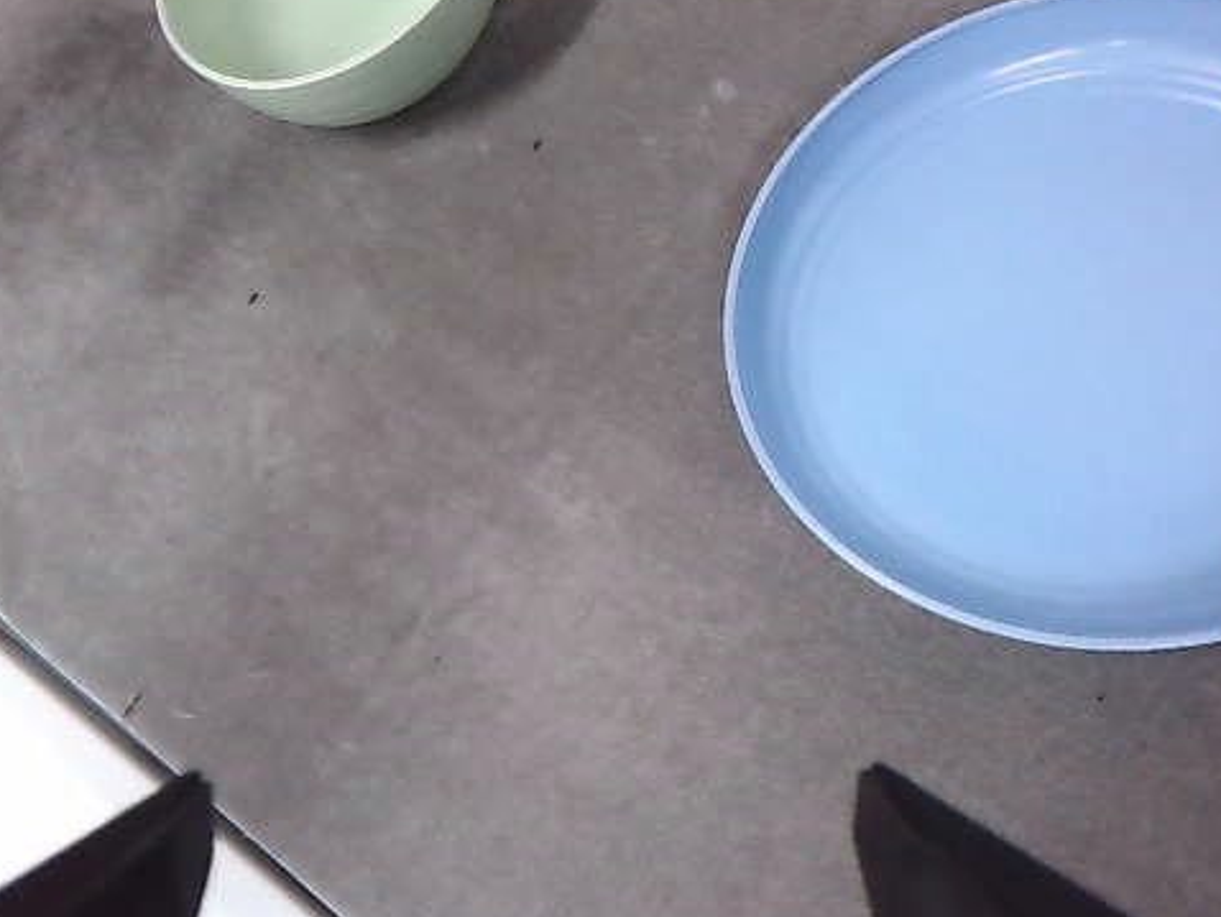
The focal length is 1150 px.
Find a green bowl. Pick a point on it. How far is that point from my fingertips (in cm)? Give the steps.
Where the fingertips would meet: at (542, 806), depth ~ 12.3 cm
Green bowl: at (323, 21), depth ~ 48.0 cm
Forward = object depth - fingertip depth = 48.0 - 12.3 = 35.7 cm
Right of the fingertips ~ -8.8 cm
Down from the fingertips ~ -24.1 cm
Straight-line distance = sqrt(forward**2 + right**2 + down**2) = sqrt(35.7**2 + (-8.8)**2 + (-24.1)**2) = 44.0 cm
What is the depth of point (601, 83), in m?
0.424
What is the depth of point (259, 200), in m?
0.462
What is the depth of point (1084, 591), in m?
0.311
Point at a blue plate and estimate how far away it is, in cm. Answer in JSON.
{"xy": [1028, 315], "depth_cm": 34.2}
